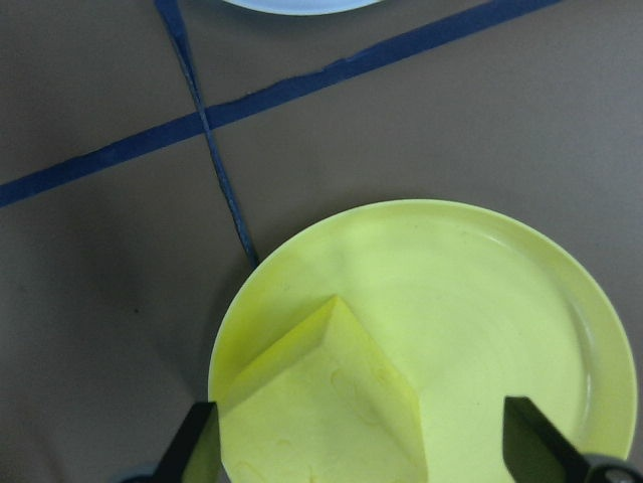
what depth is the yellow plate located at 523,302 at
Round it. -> about 0.22 m
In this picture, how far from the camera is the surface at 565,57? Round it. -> about 0.21 m
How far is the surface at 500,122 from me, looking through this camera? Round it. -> about 0.21 m
